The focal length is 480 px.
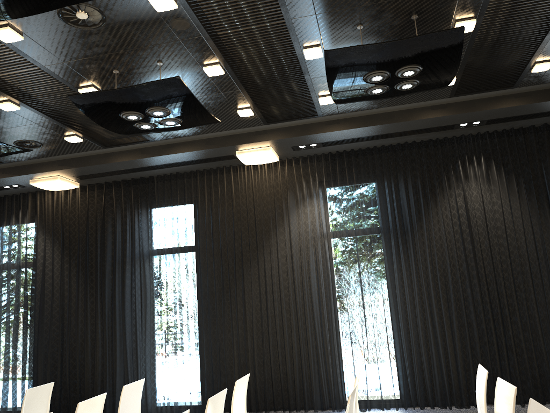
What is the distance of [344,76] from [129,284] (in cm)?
473

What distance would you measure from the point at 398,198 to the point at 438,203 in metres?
0.52

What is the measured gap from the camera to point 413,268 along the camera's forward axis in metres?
6.20

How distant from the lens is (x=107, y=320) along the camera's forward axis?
703 cm

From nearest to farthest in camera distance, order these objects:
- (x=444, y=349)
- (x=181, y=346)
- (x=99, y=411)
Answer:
(x=99, y=411), (x=444, y=349), (x=181, y=346)

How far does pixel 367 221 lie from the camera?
6484 millimetres

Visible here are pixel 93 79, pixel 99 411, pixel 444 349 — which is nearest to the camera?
pixel 99 411

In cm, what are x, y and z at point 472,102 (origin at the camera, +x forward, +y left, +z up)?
(573, -238, 125)

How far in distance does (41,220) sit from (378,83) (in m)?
5.93

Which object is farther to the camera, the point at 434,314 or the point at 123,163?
the point at 123,163

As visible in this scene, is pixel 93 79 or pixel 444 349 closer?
pixel 93 79

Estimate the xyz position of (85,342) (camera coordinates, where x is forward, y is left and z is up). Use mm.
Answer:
(6993, 2788, -1999)

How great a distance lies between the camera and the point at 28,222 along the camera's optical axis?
24.9ft

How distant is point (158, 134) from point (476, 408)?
5.24 metres

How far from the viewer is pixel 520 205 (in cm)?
618

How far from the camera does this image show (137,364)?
22.3 feet

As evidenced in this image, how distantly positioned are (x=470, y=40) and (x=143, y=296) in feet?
17.5

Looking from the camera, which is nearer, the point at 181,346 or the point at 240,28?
the point at 240,28

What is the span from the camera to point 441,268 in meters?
6.14

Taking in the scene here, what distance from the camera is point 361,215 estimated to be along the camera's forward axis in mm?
6484

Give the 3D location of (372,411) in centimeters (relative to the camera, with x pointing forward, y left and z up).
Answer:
(609, -125, -262)

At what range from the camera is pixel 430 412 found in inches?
229

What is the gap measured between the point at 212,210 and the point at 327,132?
2090 mm
